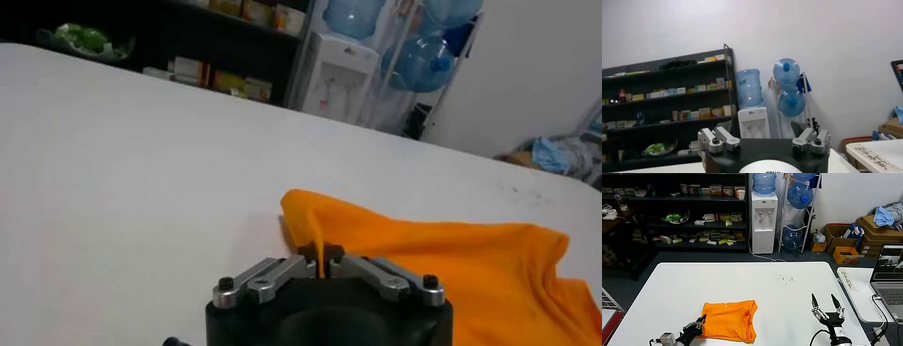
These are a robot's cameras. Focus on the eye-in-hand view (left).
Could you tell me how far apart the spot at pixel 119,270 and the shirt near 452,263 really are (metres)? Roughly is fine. Estimated: 0.27 metres.
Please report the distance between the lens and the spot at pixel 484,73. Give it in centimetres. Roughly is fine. I'd estimate 198 centimetres.
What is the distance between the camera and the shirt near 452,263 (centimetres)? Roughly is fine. Looks like 28 centimetres.
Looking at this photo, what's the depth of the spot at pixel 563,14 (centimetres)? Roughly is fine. Roughly 184 centimetres.
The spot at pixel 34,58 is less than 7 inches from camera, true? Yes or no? No
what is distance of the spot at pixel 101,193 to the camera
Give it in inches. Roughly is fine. Roughly 10 inches from the viewpoint.
